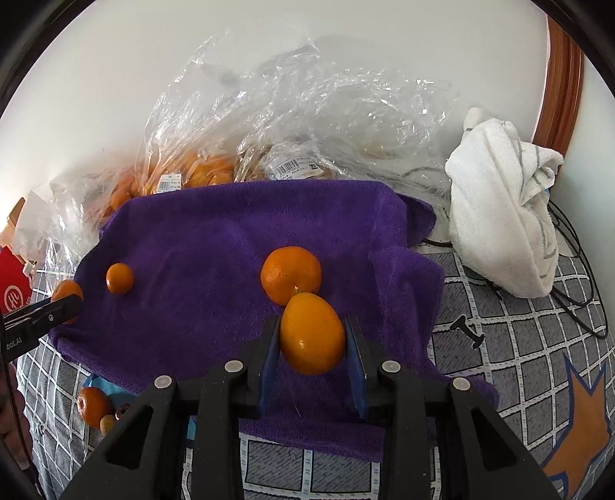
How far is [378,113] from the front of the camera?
0.768 feet

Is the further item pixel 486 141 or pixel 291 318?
pixel 486 141

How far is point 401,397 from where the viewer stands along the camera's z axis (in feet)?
0.199

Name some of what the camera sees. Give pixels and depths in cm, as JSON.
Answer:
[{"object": "crumpled white cloth", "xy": [503, 215], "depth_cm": 14.0}, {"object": "round mandarin", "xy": [291, 275], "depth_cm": 15.4}]

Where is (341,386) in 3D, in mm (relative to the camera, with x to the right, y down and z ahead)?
(19, 78, 134)

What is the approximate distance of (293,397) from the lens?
13.3 cm

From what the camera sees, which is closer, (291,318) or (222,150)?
(291,318)

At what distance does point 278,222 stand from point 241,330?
11.0 centimetres

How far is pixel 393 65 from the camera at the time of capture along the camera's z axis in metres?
0.229

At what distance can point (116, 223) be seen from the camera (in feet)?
0.731

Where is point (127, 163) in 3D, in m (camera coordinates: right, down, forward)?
(-0.358, -0.191, 0.325)

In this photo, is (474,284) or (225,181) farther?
(225,181)

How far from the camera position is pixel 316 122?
24.9cm

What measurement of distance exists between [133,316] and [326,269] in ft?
0.617

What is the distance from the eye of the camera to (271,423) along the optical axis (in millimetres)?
102

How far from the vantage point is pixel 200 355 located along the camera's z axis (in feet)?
0.506

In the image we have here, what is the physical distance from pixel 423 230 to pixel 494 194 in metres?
0.079

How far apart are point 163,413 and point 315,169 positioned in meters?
0.240
